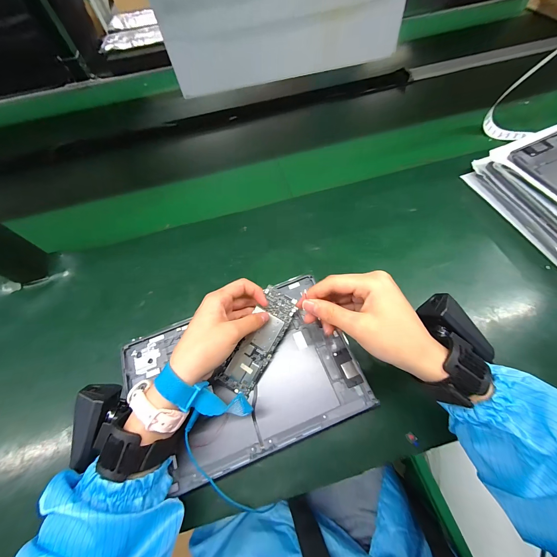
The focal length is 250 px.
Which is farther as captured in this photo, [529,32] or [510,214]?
[529,32]

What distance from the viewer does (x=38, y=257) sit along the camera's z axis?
0.383m

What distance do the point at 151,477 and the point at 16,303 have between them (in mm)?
356

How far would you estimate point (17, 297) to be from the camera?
14.85 inches

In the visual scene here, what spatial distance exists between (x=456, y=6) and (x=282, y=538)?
146.1cm

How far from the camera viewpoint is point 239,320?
242 millimetres

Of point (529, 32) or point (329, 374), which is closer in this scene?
point (329, 374)

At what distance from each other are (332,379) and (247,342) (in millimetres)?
105

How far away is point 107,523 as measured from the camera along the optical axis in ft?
0.603

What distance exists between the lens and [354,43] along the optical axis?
47.8 cm

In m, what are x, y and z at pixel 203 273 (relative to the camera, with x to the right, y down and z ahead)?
(-0.113, -0.007, 0.373)

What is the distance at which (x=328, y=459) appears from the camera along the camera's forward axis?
274mm

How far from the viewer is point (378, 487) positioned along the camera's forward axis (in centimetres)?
38.1

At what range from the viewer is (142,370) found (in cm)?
29.4

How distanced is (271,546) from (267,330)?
0.971 ft

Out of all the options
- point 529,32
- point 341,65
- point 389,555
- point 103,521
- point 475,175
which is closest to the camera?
point 103,521

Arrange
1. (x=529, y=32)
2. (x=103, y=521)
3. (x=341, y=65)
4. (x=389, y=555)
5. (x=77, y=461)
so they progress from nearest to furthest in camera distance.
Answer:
(x=103, y=521), (x=77, y=461), (x=389, y=555), (x=341, y=65), (x=529, y=32)

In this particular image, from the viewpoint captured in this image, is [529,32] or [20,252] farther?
[529,32]

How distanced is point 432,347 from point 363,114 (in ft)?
3.368

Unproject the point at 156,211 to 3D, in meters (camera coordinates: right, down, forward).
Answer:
(-0.294, -0.162, 0.596)

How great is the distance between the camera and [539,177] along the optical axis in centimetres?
36.5

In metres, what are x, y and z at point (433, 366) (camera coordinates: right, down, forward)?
(0.120, 0.068, 0.191)

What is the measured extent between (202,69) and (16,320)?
0.532 m
